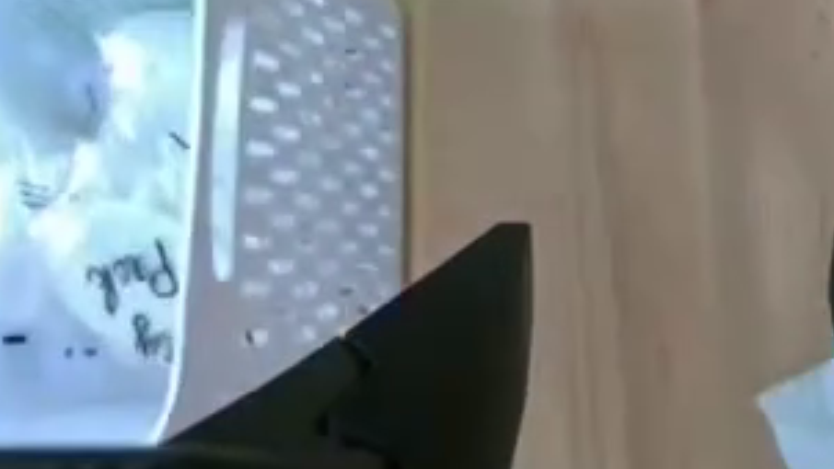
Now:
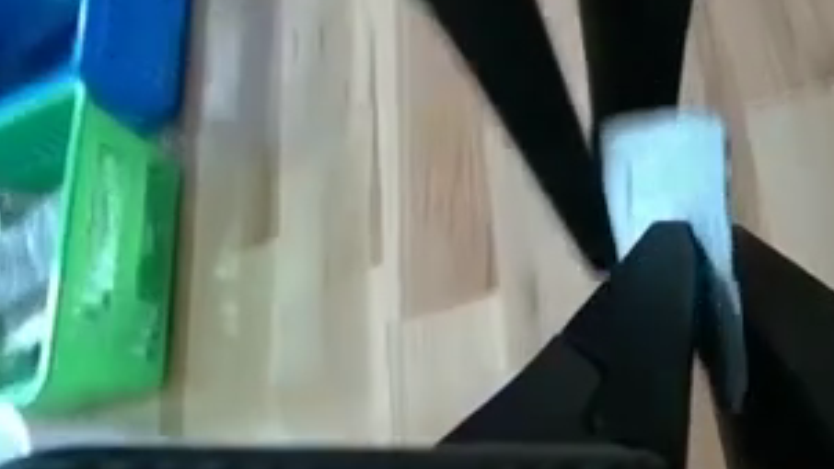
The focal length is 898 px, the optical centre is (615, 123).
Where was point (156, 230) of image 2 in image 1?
out of view
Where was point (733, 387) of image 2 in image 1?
on the gripper
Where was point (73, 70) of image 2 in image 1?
out of view
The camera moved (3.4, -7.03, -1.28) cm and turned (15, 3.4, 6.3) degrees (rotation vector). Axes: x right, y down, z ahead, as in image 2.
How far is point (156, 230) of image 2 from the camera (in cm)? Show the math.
In image 1: out of view, so can't triangulate
Estimated depth ≈ 33.8 cm
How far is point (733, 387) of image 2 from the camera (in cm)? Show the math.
In image 1: it moves with the camera, so can't triangulate
Estimated depth ≈ 8.7 cm
